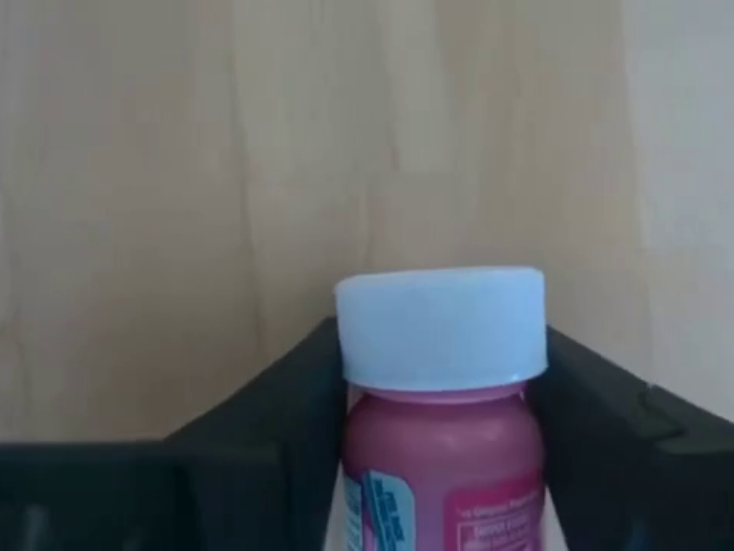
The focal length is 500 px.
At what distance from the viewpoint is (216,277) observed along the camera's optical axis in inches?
3.68

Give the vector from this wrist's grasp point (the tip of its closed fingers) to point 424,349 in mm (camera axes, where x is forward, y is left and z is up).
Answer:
(-35, 5, 7)

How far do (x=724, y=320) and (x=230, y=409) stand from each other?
10.5 cm

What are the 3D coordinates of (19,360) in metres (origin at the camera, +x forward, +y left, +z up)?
(0.089, 0.062, -0.015)

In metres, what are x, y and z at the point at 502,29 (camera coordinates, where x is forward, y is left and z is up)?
(0.095, -0.026, 0.048)

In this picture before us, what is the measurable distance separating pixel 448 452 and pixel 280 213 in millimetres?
51

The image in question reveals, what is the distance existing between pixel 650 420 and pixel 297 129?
0.241 feet

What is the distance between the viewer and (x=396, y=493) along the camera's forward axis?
0.247ft

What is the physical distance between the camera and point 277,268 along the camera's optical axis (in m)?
0.095

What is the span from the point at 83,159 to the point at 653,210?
0.111 metres

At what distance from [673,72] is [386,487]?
100 mm

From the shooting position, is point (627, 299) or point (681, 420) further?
point (627, 299)

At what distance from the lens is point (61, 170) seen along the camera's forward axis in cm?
8.6

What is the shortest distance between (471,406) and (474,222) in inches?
1.51

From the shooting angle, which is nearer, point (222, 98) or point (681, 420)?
point (681, 420)

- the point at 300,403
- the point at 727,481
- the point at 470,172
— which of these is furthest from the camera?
the point at 470,172

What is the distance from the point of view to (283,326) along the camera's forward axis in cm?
9.7

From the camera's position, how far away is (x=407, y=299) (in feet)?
0.245

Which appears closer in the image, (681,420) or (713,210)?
(681,420)

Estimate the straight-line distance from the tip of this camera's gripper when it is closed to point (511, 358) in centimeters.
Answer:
3.6

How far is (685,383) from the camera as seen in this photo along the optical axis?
4.22 inches

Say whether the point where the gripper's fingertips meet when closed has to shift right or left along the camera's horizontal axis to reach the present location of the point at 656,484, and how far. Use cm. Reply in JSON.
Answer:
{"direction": "right", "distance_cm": 2.1}

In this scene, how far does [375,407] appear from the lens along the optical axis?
0.262 ft

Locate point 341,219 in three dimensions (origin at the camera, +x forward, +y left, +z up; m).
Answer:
(0.095, 0.005, 0.011)

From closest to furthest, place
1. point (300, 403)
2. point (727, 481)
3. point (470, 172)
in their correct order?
point (727, 481) → point (300, 403) → point (470, 172)

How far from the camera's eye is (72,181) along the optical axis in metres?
0.087
